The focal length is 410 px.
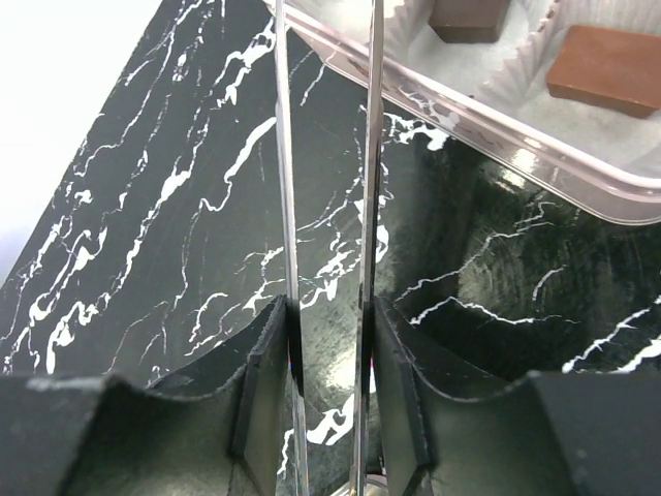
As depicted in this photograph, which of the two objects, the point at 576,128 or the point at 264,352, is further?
the point at 576,128

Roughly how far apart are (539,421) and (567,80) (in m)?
0.138

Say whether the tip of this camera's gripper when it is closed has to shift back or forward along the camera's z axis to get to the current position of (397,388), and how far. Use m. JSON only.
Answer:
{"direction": "back", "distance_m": 0.063}

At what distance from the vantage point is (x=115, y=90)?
30.3 cm

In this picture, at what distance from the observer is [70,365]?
0.986 ft

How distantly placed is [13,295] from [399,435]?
1.309 feet

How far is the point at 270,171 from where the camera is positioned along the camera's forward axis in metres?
0.223

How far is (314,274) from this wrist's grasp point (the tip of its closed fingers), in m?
0.055

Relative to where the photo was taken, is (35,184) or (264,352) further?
(35,184)

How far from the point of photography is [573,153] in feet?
0.337

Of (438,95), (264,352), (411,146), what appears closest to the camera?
(264,352)

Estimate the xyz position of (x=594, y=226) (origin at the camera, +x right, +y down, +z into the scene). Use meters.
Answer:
(0.095, -0.009, 0.147)

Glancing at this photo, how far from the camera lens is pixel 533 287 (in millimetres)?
155

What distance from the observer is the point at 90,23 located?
0.313 m

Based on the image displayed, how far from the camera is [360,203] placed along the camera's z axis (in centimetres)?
19.4

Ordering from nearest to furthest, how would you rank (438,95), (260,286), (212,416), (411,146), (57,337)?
(212,416) < (438,95) < (411,146) < (260,286) < (57,337)

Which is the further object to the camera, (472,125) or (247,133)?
(247,133)

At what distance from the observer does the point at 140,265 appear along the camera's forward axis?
27.0cm

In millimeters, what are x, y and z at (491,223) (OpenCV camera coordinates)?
(64, -12, 165)

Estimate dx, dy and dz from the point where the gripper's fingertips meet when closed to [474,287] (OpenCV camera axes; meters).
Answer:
(0.059, -0.005, 0.016)

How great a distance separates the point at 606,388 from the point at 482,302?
0.136 m

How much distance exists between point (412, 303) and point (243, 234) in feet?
0.344

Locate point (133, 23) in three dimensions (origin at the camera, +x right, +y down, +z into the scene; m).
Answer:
(-0.150, -0.171, 0.298)

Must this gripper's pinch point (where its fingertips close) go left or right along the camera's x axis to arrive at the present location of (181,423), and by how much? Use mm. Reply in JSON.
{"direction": "left", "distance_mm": 16}

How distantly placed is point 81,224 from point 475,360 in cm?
29.9

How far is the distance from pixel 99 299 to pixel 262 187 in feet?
0.530

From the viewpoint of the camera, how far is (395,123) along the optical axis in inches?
7.42
